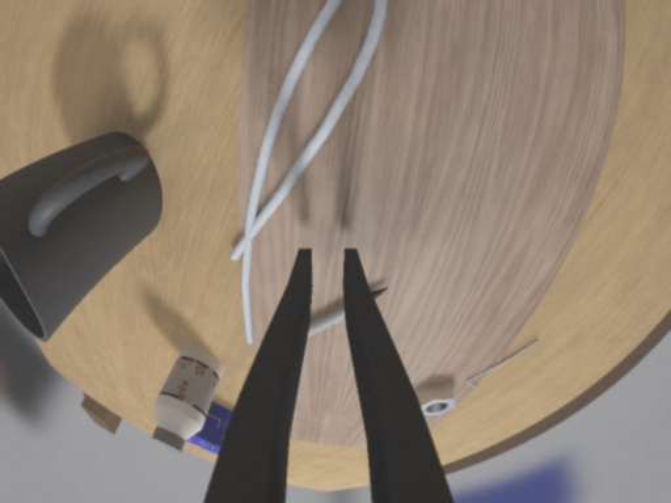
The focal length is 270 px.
Operator: From the camera's viewpoint, is pixel [498, 231] closer in than the nut @ [435, 396]? Reply YES or NO.
Robot: YES
Operator: which one is more distant the mug @ [76, 228] or the bottle @ [186, 397]
Robot: the bottle
Operator: Is it more than 35 cm from the camera to the hex key @ [505, 359]? Reply YES or NO.
Robot: NO
Operator: What is the true 3D distance from the nut @ [435, 396] to the mug @ [76, 228]?
Robot: 29.9 cm
Operator: What is the depth value of pixel [528, 256]?
Robot: 15.6 cm
